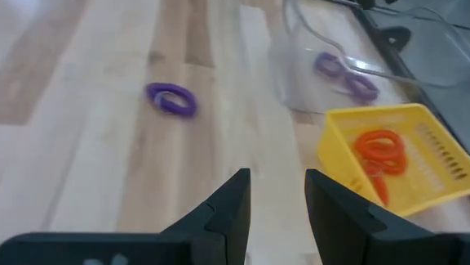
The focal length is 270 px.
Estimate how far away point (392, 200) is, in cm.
28.7
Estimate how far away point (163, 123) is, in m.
0.27
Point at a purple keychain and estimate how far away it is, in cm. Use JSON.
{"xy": [157, 89], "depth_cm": 29.0}
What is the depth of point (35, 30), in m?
0.30
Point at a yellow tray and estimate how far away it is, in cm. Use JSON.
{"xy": [443, 176], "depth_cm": 30.0}
